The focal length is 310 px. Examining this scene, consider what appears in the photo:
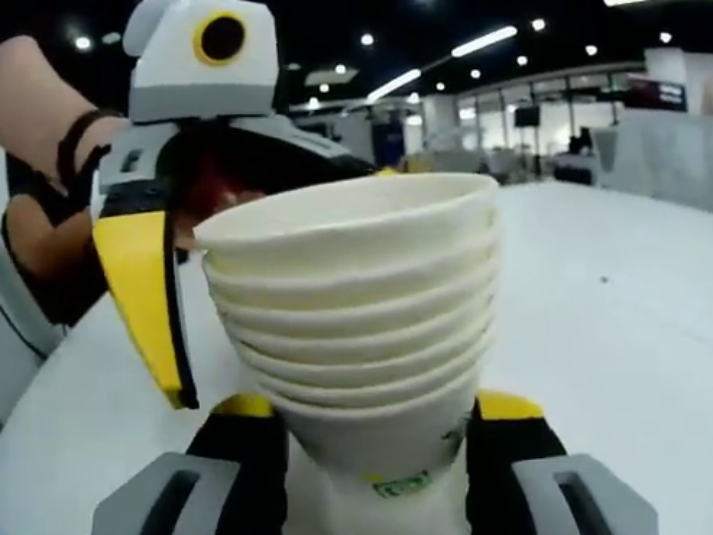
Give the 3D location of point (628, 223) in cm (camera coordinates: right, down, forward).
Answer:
(45.6, -7.0, 36.2)

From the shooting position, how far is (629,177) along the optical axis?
564 millimetres

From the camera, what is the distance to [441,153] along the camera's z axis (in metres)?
4.993

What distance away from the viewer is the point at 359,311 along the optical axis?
50mm

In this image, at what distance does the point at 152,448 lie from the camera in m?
0.123

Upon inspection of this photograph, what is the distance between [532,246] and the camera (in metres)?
0.333

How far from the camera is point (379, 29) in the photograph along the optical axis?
3.478m

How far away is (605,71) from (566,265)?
5922 millimetres

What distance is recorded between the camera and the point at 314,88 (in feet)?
17.484

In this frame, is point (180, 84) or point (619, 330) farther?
point (619, 330)

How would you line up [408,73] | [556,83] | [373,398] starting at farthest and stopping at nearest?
[408,73] → [556,83] → [373,398]

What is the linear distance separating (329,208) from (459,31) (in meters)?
5.059

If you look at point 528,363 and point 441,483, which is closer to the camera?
point 441,483

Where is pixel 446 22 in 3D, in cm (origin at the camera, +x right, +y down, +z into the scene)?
(121.7, -347.1, 318.0)

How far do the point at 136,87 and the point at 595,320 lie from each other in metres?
0.308

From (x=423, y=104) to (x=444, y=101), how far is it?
45.1 cm

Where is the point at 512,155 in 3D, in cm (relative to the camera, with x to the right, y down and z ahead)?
(276.0, -198.6, 469.0)

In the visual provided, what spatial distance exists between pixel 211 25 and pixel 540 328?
0.262m

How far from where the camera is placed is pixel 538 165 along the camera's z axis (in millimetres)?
4434

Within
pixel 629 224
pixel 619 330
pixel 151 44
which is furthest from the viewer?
pixel 629 224

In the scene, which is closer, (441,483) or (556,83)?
(441,483)

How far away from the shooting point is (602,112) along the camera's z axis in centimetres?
349.3

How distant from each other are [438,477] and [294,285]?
0.093m
